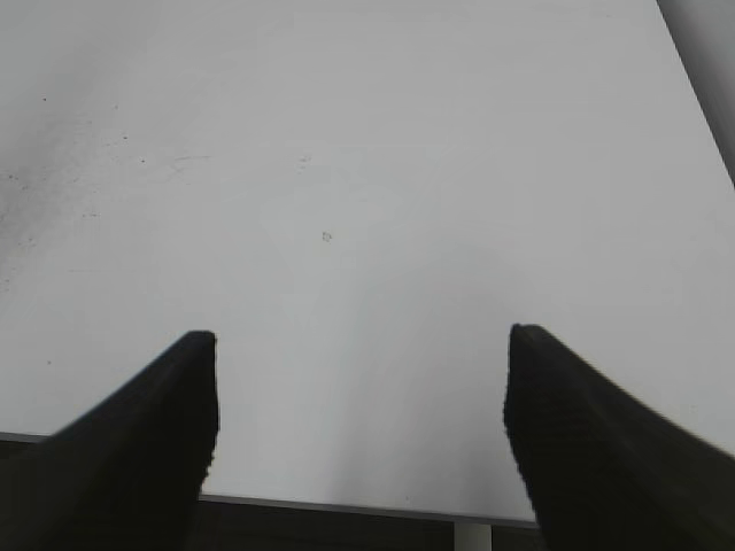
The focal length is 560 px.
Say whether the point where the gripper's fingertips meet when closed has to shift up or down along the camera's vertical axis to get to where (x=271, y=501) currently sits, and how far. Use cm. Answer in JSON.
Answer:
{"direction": "down", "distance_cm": 11.2}

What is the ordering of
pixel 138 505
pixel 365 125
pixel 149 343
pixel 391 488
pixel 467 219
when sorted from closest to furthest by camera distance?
pixel 138 505 → pixel 391 488 → pixel 149 343 → pixel 467 219 → pixel 365 125

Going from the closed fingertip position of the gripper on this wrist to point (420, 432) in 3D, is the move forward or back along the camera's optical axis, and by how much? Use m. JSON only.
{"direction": "forward", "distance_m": 0.215}

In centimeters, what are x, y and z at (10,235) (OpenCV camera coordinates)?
(-26.4, -1.4, 41.8)

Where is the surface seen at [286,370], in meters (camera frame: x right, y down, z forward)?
(-0.053, 0.073, 0.357)

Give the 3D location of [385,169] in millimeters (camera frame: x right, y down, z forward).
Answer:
(12, -70, 460)

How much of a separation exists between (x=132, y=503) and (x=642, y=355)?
1.163 feet

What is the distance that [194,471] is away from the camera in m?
0.105

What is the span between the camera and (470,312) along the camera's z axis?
38.2 cm

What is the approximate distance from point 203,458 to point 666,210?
16.65 inches

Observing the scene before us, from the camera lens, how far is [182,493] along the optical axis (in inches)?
3.92

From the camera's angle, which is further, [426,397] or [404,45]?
[404,45]

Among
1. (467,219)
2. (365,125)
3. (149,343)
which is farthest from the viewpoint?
(365,125)

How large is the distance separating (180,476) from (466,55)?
1.717 feet

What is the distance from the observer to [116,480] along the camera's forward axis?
0.244 feet

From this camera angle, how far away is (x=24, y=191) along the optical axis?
17.47 inches

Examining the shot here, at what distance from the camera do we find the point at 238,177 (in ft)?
1.490

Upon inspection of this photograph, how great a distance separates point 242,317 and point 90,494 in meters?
0.316

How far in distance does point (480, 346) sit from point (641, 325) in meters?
0.109

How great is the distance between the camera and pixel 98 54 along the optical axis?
0.546 metres

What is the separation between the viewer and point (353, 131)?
48.6 cm

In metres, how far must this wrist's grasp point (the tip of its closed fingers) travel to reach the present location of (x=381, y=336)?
0.252

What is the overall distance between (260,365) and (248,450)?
0.053 m

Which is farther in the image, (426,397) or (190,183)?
(190,183)

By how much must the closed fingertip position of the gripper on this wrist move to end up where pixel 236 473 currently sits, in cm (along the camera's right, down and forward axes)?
(-7.5, 9.9, 20.0)

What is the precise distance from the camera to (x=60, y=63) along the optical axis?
0.537 m

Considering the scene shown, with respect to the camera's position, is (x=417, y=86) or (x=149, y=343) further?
(x=417, y=86)
